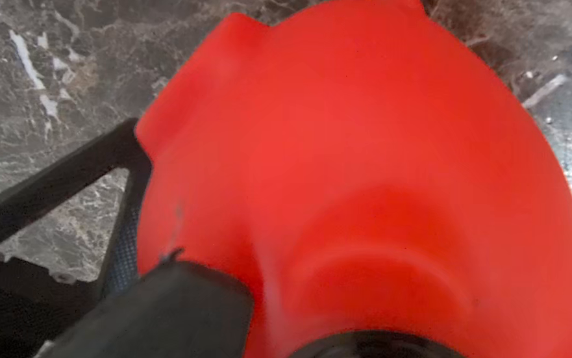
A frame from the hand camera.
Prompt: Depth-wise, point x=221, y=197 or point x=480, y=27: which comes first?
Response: point x=221, y=197

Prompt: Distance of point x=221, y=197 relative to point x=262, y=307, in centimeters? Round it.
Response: about 2cm

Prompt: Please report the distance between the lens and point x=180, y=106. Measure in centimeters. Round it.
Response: about 10cm

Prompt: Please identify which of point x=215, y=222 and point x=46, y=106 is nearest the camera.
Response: point x=215, y=222

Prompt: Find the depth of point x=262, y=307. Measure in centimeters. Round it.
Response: about 8cm

